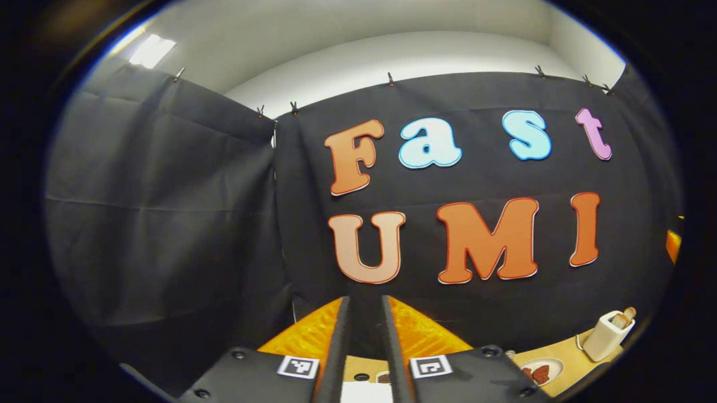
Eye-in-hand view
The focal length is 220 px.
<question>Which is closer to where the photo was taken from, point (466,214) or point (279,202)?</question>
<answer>point (466,214)</answer>
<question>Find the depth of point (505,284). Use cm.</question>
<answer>52.0 cm</answer>
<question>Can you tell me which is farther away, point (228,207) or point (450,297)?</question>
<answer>point (228,207)</answer>
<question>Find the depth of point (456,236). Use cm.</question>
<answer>62.1 cm</answer>
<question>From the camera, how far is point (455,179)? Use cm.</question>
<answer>65.8 cm</answer>
